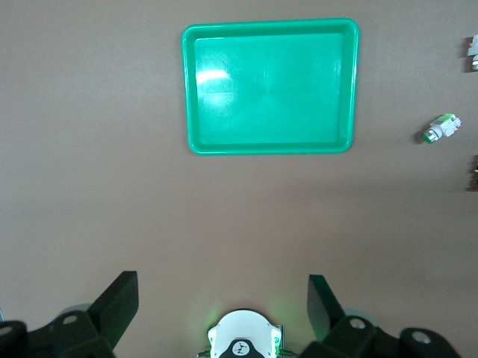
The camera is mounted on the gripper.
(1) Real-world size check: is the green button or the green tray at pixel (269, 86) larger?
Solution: The green tray.
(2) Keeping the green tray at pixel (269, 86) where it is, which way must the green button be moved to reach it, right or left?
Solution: Left.
